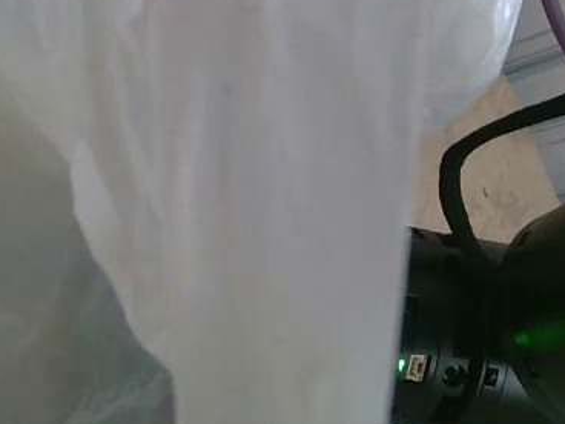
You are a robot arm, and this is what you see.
the spot at [547, 186] depth from viewpoint:
72.8 cm.
distance camera to the spot at [481, 175]:
62.1 cm.
the spot at [499, 83] distance from viewpoint:
69.5 cm.
relative depth the spot at [48, 392] wrt the spot at [512, 323]:
13.7 cm.
estimated 3D distance, the spot at [547, 186] to the spot at [512, 323]:
63.5 cm.
depth to the spot at [40, 225]:
29.6 cm.
